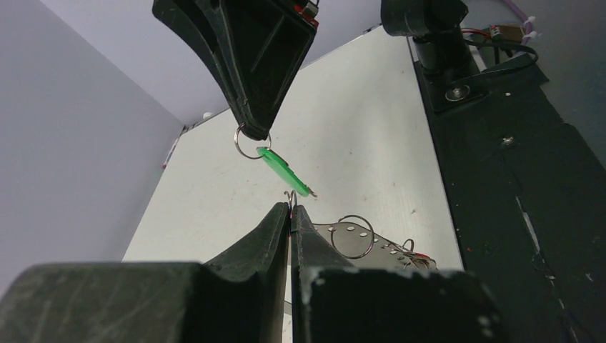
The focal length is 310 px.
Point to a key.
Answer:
(284, 169)

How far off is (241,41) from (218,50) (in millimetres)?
22

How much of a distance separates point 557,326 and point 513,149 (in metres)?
0.178

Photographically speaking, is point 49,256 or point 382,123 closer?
point 382,123

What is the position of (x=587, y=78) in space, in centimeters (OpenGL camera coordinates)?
(31.2, 10.5, -33.3)

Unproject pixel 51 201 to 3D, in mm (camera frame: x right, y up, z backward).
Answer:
(-536, -57, -657)

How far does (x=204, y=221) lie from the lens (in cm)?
60.3

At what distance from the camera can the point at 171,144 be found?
980mm

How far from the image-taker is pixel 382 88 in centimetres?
52.7

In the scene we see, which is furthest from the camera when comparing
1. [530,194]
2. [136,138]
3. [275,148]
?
[136,138]

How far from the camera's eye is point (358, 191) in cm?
42.7

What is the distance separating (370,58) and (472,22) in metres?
0.179

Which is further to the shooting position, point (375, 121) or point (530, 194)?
point (375, 121)

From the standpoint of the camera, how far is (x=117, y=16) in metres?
0.770

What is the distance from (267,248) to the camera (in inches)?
3.58

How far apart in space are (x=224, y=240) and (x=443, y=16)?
18.06 inches

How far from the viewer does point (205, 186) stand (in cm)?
68.6

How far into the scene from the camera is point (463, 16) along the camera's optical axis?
0.387m
